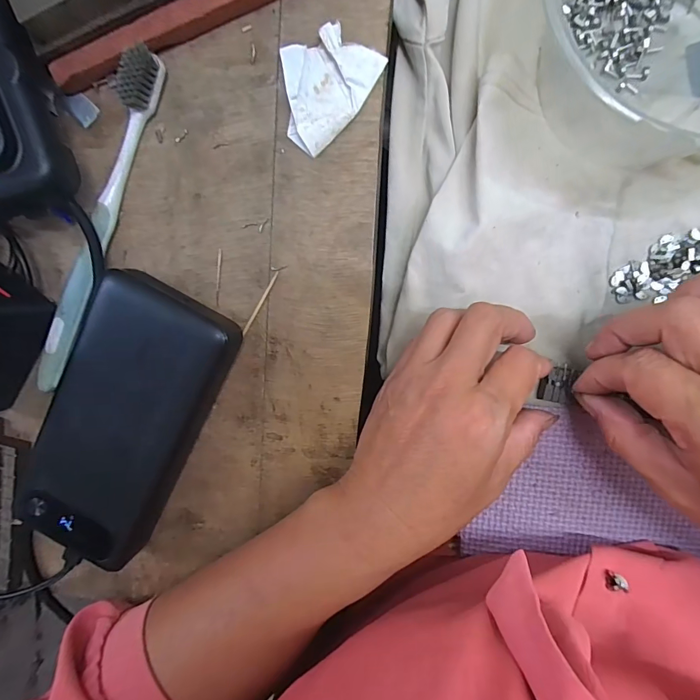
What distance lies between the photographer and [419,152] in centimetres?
22.7

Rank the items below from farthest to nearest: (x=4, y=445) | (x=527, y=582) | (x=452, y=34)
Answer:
(x=4, y=445)
(x=452, y=34)
(x=527, y=582)

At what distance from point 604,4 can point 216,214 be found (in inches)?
8.83

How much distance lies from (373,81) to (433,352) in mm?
131

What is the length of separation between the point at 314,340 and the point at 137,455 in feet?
0.363

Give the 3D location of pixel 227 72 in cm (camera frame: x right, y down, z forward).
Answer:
(-6.0, -13.5, 19.7)

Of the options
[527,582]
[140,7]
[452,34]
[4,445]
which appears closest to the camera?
[527,582]

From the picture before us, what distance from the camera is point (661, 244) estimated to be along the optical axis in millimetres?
211

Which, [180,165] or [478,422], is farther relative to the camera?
[180,165]

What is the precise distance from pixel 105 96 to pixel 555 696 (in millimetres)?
321

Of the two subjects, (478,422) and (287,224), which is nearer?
(478,422)

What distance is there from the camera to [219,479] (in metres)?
0.237

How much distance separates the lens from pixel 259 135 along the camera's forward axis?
0.661 ft

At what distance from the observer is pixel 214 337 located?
0.197 m

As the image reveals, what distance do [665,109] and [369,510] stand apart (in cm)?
25.2

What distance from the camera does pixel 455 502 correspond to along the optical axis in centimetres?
17.3

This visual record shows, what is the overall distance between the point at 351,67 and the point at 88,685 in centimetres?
31.8

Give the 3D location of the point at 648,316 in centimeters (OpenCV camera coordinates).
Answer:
(12.4, -1.4, 16.8)

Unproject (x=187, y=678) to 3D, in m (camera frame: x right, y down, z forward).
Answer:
(-0.075, 0.152, 0.188)

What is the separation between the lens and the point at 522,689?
5.71 inches

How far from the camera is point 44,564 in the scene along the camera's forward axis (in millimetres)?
258

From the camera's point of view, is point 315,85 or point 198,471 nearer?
point 315,85

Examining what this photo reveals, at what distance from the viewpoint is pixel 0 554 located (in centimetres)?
24.9
